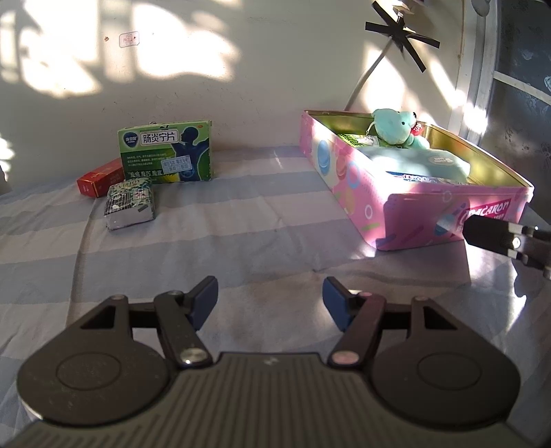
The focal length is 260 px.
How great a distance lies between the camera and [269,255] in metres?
0.219

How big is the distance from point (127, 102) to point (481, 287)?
53.3cm

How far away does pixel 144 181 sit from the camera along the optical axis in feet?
0.934

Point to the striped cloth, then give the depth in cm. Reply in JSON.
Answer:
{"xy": [241, 221], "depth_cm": 25.9}

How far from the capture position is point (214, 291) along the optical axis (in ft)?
0.410

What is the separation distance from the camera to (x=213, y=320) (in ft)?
0.544

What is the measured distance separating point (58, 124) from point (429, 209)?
547mm

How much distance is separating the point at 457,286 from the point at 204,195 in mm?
289

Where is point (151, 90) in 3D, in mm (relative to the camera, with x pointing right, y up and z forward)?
(-190, 210, 346)

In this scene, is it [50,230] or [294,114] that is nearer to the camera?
[50,230]

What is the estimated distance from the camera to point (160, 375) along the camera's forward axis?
50 millimetres

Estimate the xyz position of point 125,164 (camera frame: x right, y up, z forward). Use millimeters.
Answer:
(-194, 76, 304)

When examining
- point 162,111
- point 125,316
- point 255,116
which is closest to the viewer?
point 125,316

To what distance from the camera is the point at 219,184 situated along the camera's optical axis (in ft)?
1.056

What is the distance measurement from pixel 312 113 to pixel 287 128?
5.6 cm

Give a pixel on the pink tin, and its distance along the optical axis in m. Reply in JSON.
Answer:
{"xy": [348, 172], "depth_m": 0.259}

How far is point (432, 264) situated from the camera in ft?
0.683

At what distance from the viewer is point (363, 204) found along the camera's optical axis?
0.234m

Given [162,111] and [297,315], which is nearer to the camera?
[297,315]
